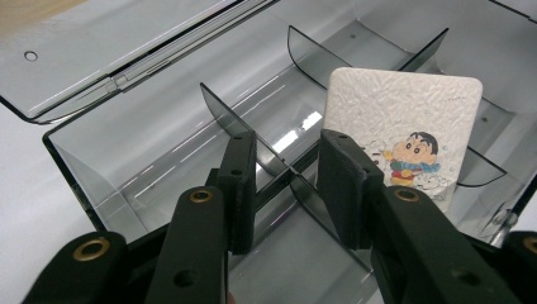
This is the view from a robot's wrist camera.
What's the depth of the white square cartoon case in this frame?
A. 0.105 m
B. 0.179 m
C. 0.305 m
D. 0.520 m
A
